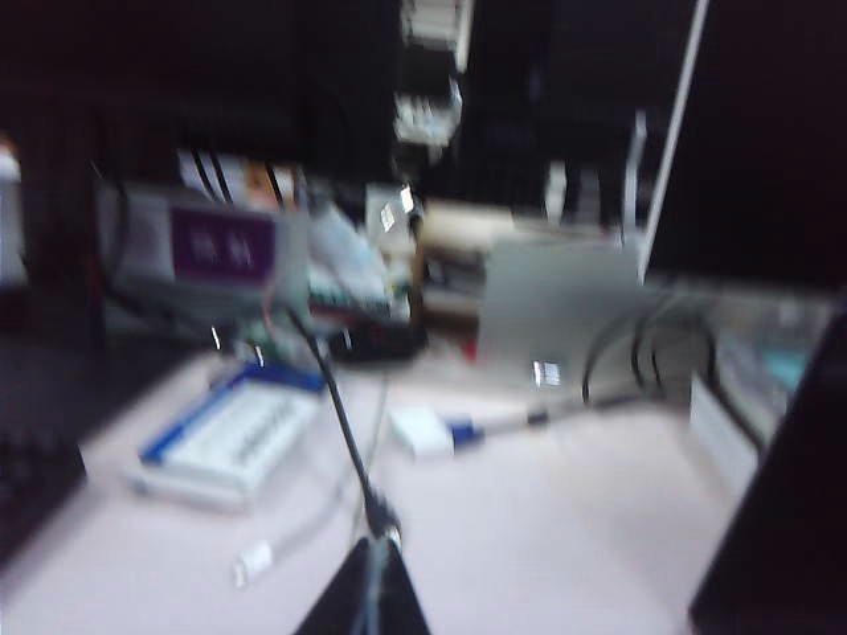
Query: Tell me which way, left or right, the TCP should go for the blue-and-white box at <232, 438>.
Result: Left, that's it.
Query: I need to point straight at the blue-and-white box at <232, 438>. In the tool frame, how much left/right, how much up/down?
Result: It's 156 mm left and 239 mm down.
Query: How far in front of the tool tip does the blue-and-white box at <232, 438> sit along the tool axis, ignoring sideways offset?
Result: 311 mm along the approach axis.
